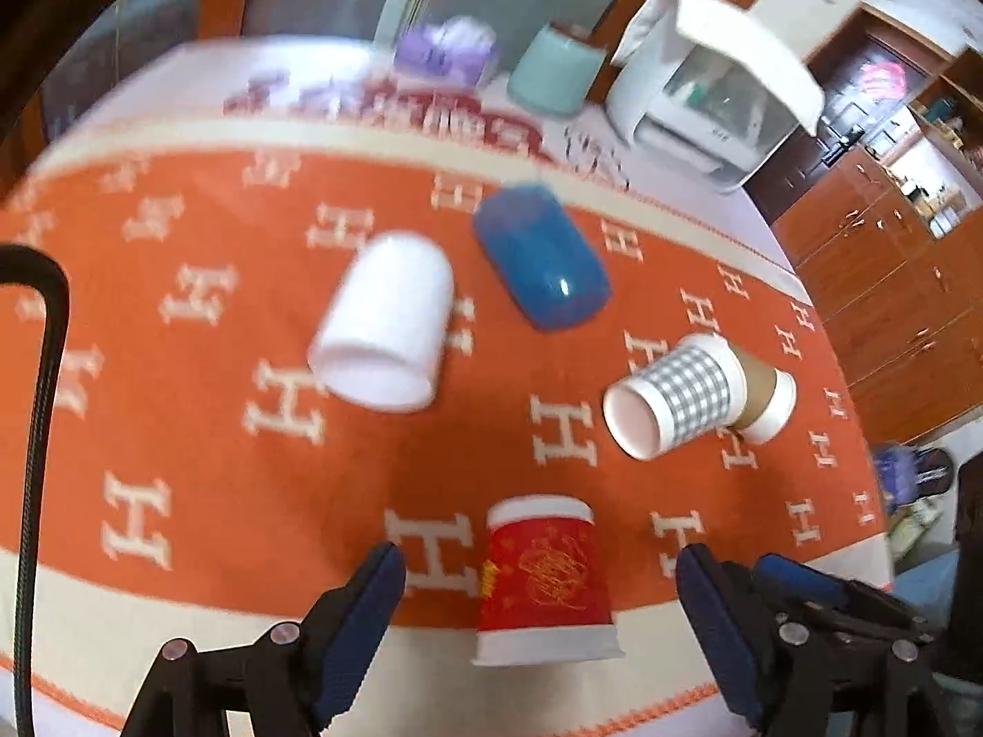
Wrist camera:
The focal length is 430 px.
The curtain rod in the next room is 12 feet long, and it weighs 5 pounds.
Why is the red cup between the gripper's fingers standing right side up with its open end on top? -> It isn't; the red cup is upside down, with its wider rim at the bottom.
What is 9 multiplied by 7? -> 63
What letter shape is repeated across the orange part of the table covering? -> The letter H
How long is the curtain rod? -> 12 feet
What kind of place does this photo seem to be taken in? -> It looks like a room in a home, with a cloth-covered table and wooden cabinets in the background.
Give me the depth of the red paper cup at [546, 582]. Report lengths in centimetres. Tell me briefly. -> Somewhere near 18.0 cm.
will need to grip the red paper cup at [546, 582], how wide is it
Report lengths in centimetres. Tell me briefly. -> Roughly 5.7 cm.
